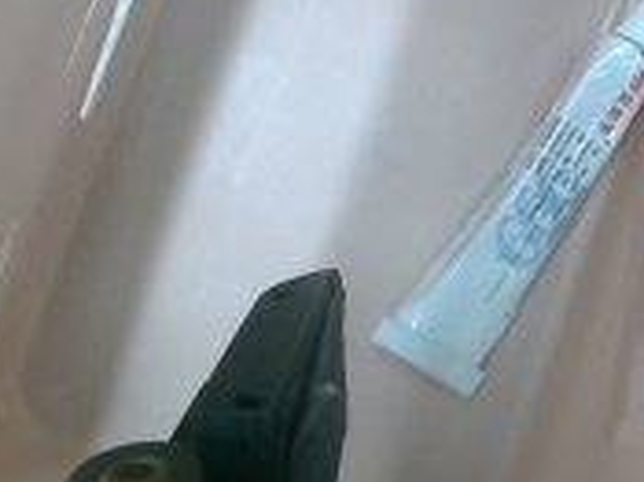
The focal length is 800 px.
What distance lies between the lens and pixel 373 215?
240 millimetres

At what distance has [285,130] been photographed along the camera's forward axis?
241mm

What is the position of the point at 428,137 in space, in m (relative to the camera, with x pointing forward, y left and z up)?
(0.241, -0.033, 0.031)

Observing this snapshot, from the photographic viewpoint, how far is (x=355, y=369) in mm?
237

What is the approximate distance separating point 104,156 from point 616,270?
0.151m

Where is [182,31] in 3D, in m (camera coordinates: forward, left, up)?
(0.241, 0.039, 0.060)

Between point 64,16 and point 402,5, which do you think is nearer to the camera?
point 64,16

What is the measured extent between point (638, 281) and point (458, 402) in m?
0.065

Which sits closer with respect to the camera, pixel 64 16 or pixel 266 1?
pixel 64 16

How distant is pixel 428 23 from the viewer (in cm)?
24.4

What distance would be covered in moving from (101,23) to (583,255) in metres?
0.154

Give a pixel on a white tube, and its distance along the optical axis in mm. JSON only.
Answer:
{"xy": [539, 204], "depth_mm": 226}

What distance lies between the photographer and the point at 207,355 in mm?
237

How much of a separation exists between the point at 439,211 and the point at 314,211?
0.123 feet

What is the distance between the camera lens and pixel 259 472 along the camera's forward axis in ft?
0.242

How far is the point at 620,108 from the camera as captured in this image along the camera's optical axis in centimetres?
22.5

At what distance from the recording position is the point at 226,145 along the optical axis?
0.788ft
